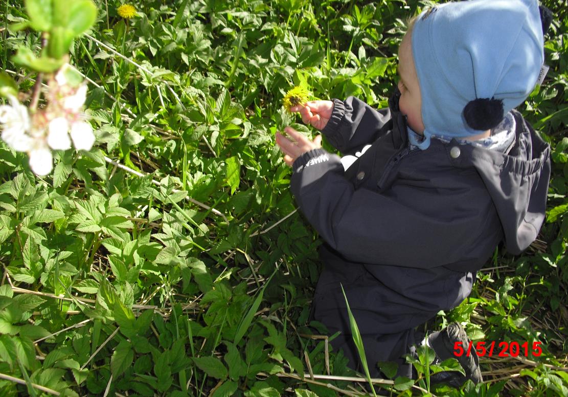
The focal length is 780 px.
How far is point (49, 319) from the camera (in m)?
0.94
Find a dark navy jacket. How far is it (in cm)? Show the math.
Position in the image: (411, 220)
Endpoints: (316, 290), (547, 145)
Size in the image = √((547 - 316)² + (290 - 145)²) = 273 px
Actual size ≈ 35.0 cm
Distance from the camera = focal length × actual size / size in the image = 780 × 35.0 / 273 = 100.0 cm
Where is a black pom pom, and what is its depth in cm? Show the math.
Position in the image: (483, 113)
Endpoints: (463, 117), (502, 110)
Size in the image = √((502 - 463)² + (117 - 110)²) = 40 px
Actual size ≈ 4.6 cm
Distance from the camera = focal length × actual size / size in the image = 780 × 4.6 / 40 = 89.7 cm
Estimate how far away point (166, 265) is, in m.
1.01
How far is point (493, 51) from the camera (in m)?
0.87
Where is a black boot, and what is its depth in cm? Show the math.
Position in the image: (447, 352)
Endpoints: (444, 328), (464, 382)
Size in the image = √((464 - 444)² + (382 - 328)²) = 58 px
Actual size ≈ 8.1 cm
Distance from the camera = focal length × actual size / size in the image = 780 × 8.1 / 58 = 108.9 cm
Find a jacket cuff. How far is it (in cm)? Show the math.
Position in the image: (310, 158)
Endpoints: (292, 166), (327, 152)
Size in the image = √((327 - 292)² + (166 - 152)²) = 38 px
Actual size ≈ 4.9 cm
Distance from the camera = focal length × actual size / size in the image = 780 × 4.9 / 38 = 100.6 cm
